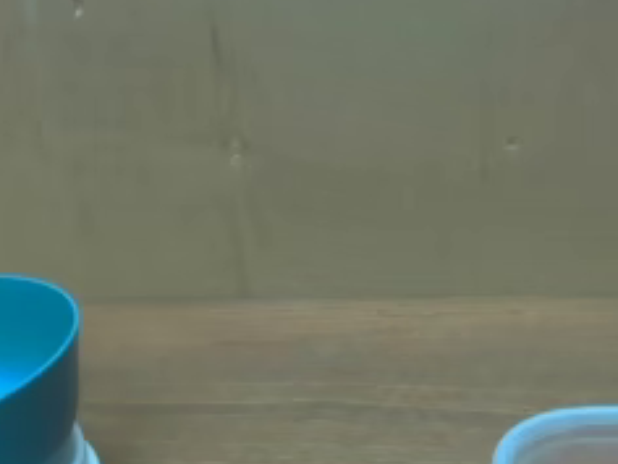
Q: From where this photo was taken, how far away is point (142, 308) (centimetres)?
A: 66.1 cm
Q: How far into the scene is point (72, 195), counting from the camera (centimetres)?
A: 65.3 cm
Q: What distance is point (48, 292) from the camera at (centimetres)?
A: 42.4 cm
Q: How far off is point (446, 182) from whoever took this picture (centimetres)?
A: 59.7 cm
